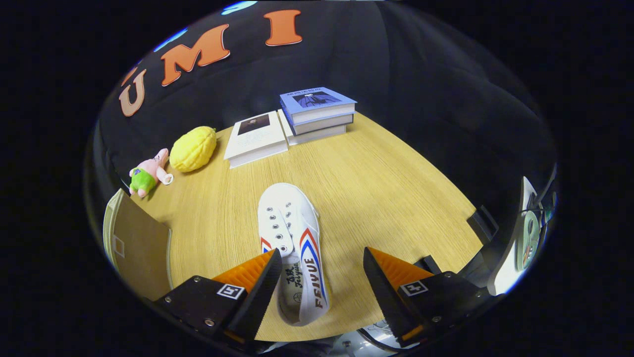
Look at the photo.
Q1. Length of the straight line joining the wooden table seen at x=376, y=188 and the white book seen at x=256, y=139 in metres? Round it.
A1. 0.32

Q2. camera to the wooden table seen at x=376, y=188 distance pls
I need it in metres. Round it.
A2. 0.27

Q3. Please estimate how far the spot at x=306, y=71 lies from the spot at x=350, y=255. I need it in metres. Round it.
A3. 0.80

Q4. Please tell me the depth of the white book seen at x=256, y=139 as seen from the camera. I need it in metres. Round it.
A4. 0.38

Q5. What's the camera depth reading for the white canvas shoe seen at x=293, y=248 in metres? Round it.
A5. 0.17

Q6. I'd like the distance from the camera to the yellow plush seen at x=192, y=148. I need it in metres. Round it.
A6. 0.32

